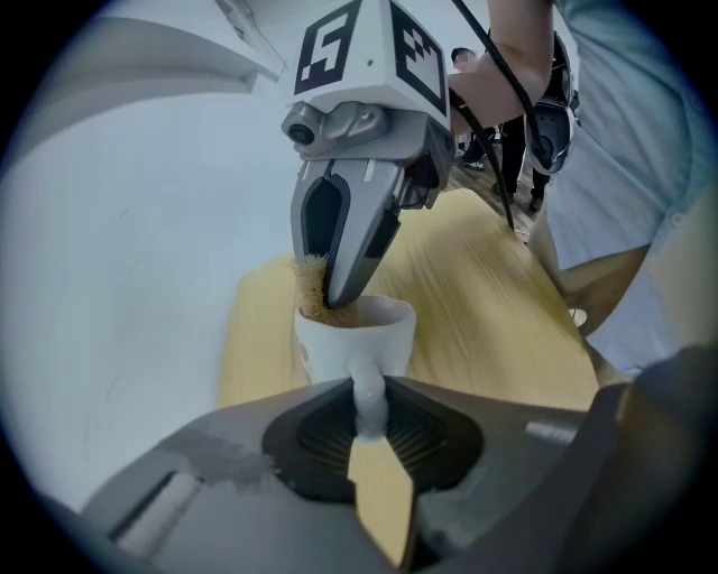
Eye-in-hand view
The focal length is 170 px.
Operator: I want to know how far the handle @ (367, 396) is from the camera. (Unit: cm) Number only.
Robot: 9.0
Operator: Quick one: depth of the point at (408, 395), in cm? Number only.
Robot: 7.5
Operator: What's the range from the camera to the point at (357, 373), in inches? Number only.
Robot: 3.9
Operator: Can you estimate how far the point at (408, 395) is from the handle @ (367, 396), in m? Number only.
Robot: 0.027
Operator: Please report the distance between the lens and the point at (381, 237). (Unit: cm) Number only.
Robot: 10.3
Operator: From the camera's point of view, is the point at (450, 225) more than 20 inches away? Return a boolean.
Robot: false
